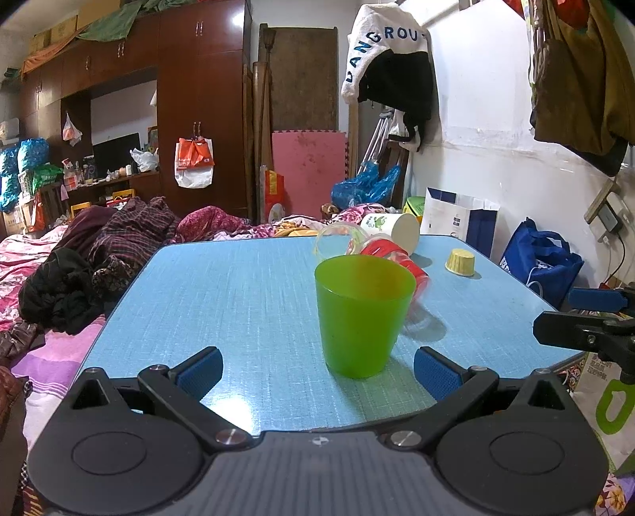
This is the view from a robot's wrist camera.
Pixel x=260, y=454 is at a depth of 5.4 cm.
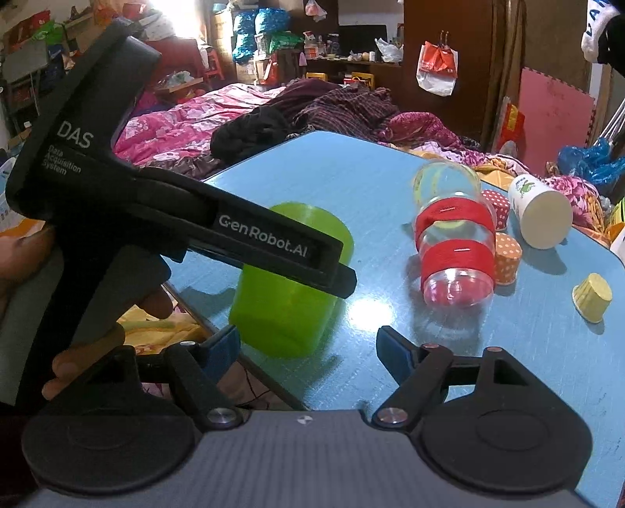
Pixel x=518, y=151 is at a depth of 192.2 cm.
